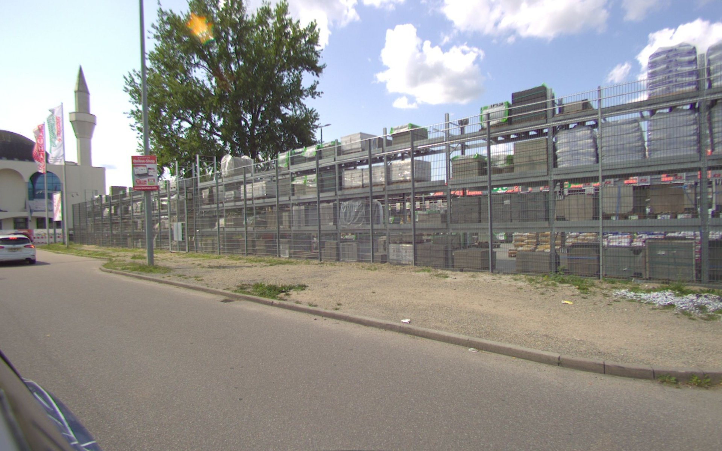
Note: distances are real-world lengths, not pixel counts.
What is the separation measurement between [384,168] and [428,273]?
4.44 metres

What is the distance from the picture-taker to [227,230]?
18246 mm

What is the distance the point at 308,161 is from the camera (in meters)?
15.0

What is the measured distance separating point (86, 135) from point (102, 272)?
6019 cm

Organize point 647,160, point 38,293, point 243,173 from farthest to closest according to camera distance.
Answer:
1. point 243,173
2. point 38,293
3. point 647,160

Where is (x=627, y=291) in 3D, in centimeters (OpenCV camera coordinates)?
(475, 114, 655)

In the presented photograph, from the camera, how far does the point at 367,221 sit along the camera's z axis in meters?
12.4

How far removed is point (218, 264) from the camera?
48.6 ft

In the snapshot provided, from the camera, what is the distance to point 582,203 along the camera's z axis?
869cm

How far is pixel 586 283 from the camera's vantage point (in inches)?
287

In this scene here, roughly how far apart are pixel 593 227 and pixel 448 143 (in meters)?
4.09

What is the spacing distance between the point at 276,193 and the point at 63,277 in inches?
310

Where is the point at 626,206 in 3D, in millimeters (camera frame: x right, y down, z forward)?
(5908, -367, 8177)

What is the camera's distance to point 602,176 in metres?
9.37

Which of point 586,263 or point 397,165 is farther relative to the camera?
point 397,165

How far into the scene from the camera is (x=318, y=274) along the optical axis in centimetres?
1052

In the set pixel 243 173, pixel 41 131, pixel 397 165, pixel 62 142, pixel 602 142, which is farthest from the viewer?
pixel 41 131

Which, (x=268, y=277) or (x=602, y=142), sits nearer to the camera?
(x=602, y=142)

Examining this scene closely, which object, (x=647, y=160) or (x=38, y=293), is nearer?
(x=647, y=160)

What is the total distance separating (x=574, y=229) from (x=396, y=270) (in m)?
4.49

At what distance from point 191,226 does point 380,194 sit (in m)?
16.3

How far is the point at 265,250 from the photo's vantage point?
16480mm

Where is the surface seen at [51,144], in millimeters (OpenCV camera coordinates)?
(-24774, -6348, 30551)
